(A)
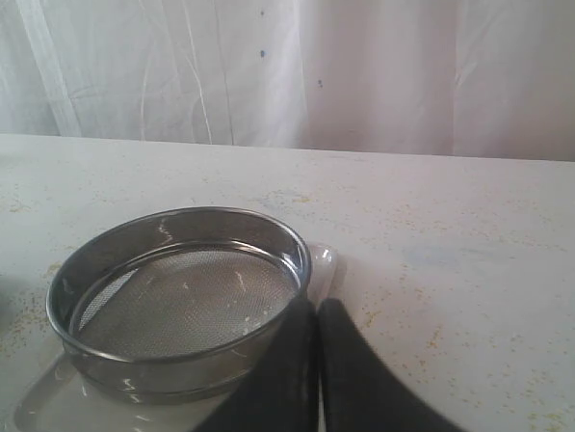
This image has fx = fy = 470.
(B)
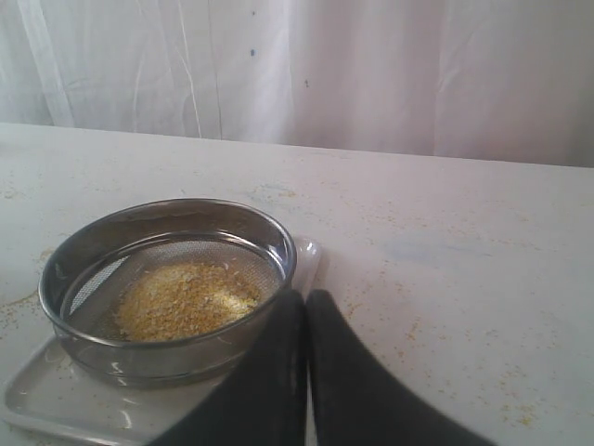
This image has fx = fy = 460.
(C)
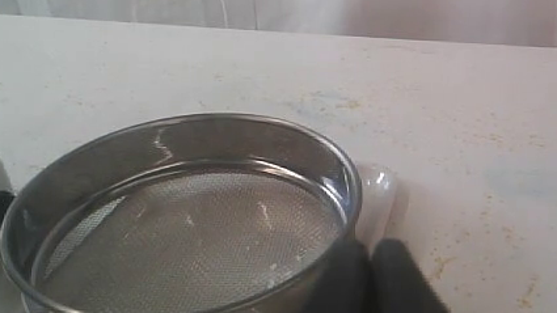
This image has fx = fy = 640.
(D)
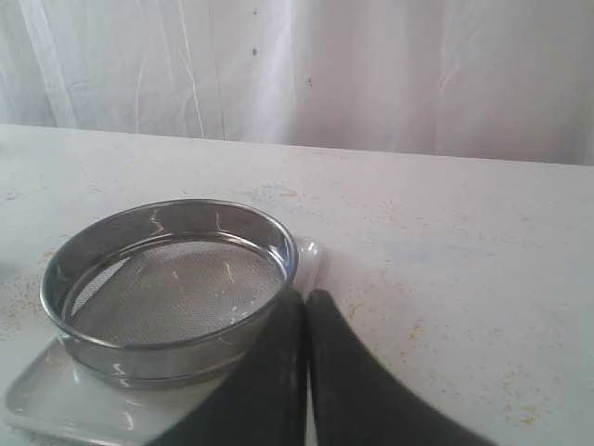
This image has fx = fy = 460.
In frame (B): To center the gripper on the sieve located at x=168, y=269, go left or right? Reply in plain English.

For the sieve located at x=168, y=269, it's left.

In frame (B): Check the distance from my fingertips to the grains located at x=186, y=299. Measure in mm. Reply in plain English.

approx 284 mm

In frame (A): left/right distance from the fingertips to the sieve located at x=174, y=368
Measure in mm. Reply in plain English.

Approximately 85 mm left.

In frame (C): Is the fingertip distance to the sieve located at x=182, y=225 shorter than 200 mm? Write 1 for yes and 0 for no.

0

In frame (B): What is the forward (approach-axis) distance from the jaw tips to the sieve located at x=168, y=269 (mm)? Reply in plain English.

The sieve located at x=168, y=269 is 288 mm ahead.

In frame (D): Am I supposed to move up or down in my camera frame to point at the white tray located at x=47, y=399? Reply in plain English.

Should be down.

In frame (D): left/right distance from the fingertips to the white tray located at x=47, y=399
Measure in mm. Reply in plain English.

That's 176 mm left.

